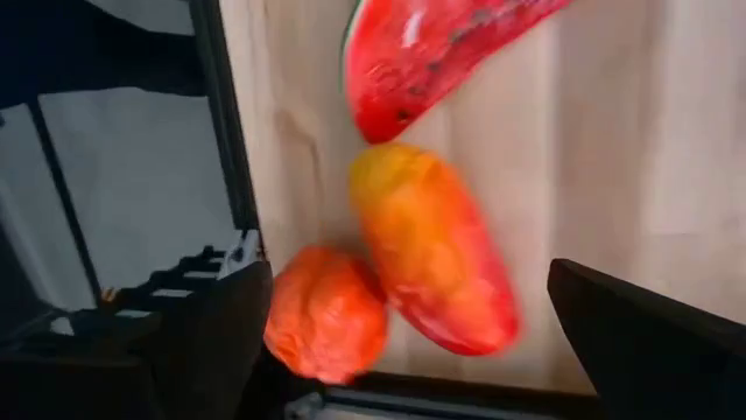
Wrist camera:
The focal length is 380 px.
left/right distance from the fingertips to the watermelon slice at pixel x=438, y=53
1.7 centimetres to the right
From the hand camera, give the watermelon slice at pixel x=438, y=53's vertical offset from the gripper centerline.
(a) 6.3 centimetres down
(b) 6.3 centimetres up
(b)
sideways offset the mango at pixel x=435, y=247 vs gripper
1.4 centimetres to the right
I want to know how far the watermelon slice at pixel x=438, y=53 is from the camera.
(a) 9.8 centimetres
(b) 61.5 centimetres
(c) 33.4 centimetres
(d) 18.1 centimetres
(d)
From the fingertips, how far forward (along the gripper axis) is the mango at pixel x=435, y=247?
(a) 5.4 centimetres
(b) 7.8 centimetres
(a)
